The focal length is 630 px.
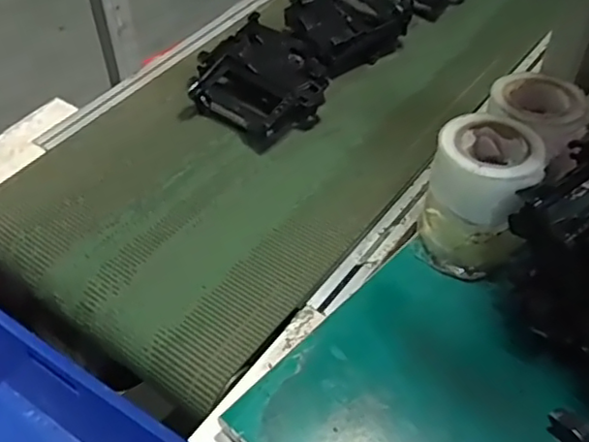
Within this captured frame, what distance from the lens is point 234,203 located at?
2.926 feet

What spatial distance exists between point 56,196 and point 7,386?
1.685 feet

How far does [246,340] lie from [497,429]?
11.50 inches

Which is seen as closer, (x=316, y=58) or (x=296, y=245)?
(x=296, y=245)

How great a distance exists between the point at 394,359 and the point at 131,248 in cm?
37.6

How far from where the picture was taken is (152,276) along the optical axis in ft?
2.68

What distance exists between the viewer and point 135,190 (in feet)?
2.97

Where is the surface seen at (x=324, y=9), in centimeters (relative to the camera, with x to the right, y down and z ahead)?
(5.1, -36.4, 107.6)

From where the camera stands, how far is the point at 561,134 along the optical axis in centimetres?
74.8

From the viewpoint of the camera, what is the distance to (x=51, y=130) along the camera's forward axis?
40.26 inches

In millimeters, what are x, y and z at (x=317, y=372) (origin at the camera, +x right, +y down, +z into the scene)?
(25, 165, 683)

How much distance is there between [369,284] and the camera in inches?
29.71

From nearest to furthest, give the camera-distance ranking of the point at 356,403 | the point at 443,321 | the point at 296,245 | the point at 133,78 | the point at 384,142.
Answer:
the point at 356,403, the point at 443,321, the point at 296,245, the point at 384,142, the point at 133,78

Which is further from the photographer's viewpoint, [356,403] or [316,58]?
[316,58]

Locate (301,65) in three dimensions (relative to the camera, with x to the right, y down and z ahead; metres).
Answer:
(0.011, -0.242, 0.973)

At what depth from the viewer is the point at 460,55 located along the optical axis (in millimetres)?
1068

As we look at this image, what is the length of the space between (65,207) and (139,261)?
16.0 cm

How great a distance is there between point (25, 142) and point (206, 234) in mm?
366

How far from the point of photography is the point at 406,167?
0.93 meters

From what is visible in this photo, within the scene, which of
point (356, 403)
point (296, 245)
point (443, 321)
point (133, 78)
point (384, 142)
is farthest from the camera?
point (133, 78)

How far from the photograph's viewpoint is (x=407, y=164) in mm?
932

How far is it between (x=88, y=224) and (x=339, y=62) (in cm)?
47.5

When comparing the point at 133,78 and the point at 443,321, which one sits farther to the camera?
the point at 133,78
